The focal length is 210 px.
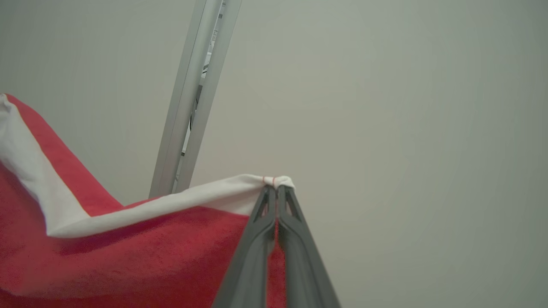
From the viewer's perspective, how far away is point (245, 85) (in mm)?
338

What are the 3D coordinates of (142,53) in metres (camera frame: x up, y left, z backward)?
(0.207, 0.230, -0.361)

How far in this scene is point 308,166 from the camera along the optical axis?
1.110ft

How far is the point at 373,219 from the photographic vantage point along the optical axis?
332 millimetres

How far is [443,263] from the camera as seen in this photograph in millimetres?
326

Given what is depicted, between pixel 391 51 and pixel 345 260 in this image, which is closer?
pixel 391 51

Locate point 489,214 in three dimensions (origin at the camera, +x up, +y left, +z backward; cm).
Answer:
(-6.4, -32.1, -29.8)

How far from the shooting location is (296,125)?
13.00 inches

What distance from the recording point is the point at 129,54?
365mm

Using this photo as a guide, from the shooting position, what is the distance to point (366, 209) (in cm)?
33.1

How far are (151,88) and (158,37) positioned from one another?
0.281 ft

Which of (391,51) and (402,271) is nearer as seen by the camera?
(391,51)

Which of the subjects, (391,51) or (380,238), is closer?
(391,51)

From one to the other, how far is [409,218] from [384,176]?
0.253ft

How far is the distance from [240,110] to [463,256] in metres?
0.42

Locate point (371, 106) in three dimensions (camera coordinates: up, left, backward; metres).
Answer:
(0.097, -0.146, -0.309)

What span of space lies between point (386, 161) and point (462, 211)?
13.6 cm

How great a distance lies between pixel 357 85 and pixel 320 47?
0.260 ft

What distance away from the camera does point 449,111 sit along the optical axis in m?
0.29

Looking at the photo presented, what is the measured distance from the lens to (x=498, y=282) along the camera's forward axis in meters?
0.31

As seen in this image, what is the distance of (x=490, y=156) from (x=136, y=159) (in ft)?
1.90
